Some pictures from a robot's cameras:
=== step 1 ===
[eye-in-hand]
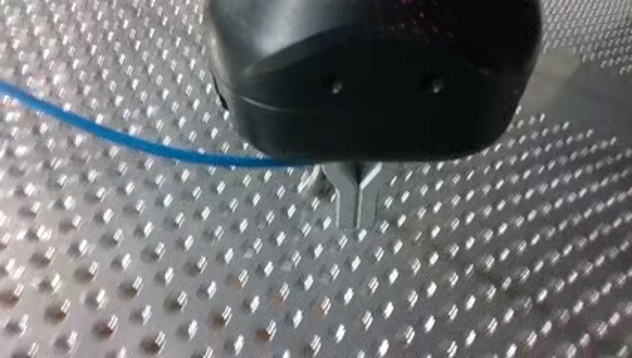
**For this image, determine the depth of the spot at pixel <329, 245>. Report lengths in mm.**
235mm.

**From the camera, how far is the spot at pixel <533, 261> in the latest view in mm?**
256mm.

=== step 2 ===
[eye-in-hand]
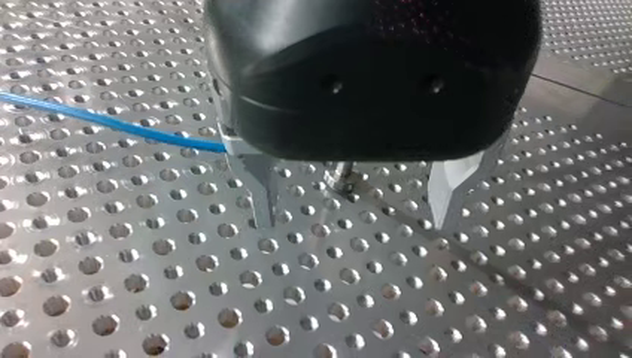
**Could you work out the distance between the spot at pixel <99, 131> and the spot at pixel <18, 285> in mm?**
91mm.

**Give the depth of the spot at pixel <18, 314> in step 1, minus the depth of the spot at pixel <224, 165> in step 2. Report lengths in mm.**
-63mm.

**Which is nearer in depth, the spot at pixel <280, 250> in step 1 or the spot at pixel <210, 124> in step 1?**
The spot at pixel <280, 250> in step 1.

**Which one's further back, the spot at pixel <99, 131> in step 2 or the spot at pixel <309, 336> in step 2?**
The spot at pixel <99, 131> in step 2.

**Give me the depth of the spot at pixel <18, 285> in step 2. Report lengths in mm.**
172mm.

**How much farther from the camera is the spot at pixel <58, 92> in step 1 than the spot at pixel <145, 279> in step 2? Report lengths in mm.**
82mm.

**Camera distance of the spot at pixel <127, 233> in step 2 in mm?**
199mm.

